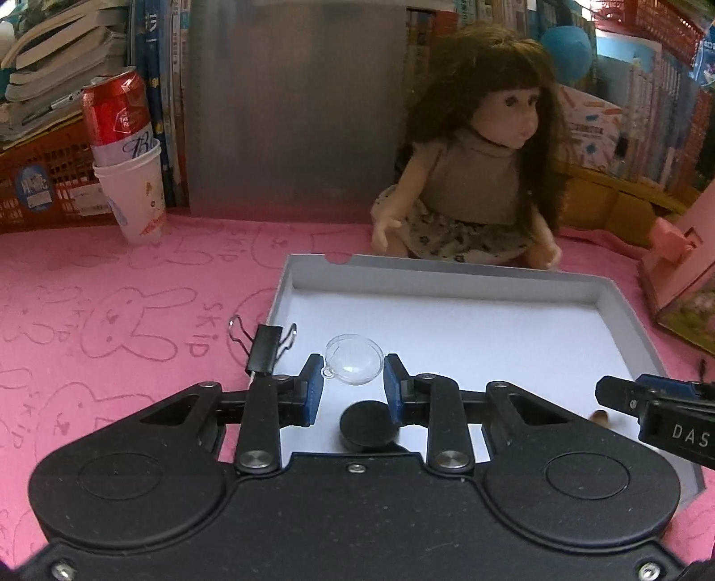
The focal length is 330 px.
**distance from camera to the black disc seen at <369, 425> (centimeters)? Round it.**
Around 17 cm.

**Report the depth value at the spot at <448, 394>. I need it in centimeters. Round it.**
Around 9 cm.

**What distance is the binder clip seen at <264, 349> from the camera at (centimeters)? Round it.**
Around 18 cm.

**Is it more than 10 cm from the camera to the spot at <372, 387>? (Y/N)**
Y.

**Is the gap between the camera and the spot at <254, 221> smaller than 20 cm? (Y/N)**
N.

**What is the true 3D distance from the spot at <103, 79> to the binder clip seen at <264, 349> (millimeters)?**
Around 278 mm.

